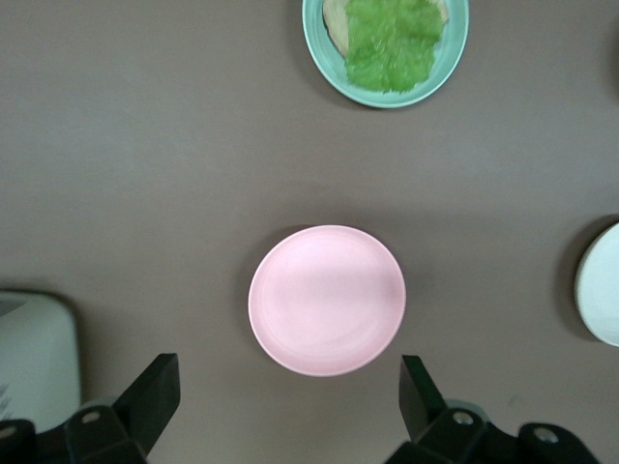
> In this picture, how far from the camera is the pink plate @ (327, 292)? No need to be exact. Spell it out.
Forty-nine centimetres.
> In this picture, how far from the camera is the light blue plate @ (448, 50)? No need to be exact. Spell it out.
Forty-five centimetres.
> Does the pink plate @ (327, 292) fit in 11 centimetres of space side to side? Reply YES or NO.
NO.
